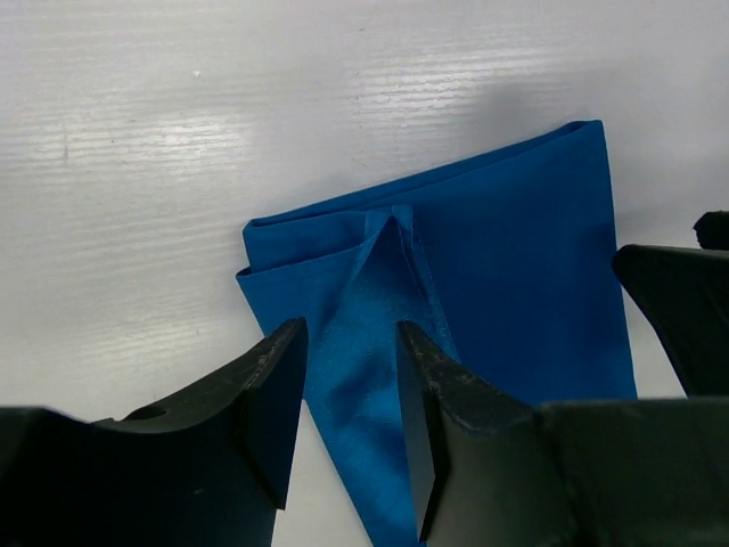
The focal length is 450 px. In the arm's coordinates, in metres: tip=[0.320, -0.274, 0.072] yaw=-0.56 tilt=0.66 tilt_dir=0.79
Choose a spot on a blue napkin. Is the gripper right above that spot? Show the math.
Blue napkin: at (486, 250)
Where the gripper would land: (336, 291)
Offset right in the picture ~ 0.071 m
Offset up in the picture ~ 0.014 m
Picture right, in the arm's axes = (cos(yaw), sin(yaw)) = (cos(-0.56), sin(-0.56)) = (0.847, -0.531)
Picture up, in the arm's axes = (-sin(yaw), cos(yaw)) = (0.531, 0.847)
Move = offset right * picture right + offset up * picture up = 0.071 * (0.847, -0.531) + 0.014 * (0.531, 0.847) = (0.068, -0.026) m
New position = tip + move = (0.320, -0.274) + (0.068, -0.026) = (0.388, -0.300) m
Length of the move = sqrt(0.068**2 + (-0.026)**2) = 0.073 m
Lined up (within 0.02 m)? 0.073 >= 0.02, so no
